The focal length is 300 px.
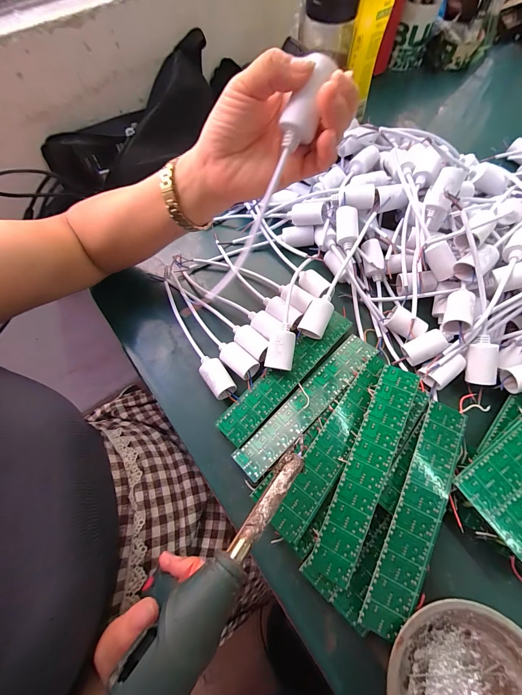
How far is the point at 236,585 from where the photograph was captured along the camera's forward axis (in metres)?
0.188

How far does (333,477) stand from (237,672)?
966 millimetres

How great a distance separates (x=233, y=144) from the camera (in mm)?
226

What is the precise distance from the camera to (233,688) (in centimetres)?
81.5

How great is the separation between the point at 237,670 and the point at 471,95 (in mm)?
1524

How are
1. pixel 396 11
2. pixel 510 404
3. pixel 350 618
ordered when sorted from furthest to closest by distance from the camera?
pixel 396 11 > pixel 510 404 > pixel 350 618

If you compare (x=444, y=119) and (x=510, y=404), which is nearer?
(x=510, y=404)

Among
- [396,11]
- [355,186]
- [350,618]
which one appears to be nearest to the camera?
[350,618]

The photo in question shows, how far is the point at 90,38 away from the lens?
379 mm

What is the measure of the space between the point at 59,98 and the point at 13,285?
0.990 ft

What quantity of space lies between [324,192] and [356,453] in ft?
1.097

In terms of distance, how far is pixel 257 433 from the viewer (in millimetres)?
326

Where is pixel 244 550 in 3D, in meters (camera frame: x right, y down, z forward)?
(-0.011, 0.139, 0.202)

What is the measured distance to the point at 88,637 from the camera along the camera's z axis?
0.218 meters

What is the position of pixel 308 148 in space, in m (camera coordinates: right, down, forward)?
(0.036, -0.154, 0.229)

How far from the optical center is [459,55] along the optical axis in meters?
0.584

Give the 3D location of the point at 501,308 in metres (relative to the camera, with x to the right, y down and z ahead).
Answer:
(0.265, -0.043, 0.325)

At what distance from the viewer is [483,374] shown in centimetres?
32.3

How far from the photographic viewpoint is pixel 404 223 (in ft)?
1.284

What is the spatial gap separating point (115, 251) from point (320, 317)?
0.816 ft

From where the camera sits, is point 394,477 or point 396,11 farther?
point 396,11

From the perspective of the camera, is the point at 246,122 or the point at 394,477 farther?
the point at 394,477

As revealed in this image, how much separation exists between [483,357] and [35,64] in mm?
640
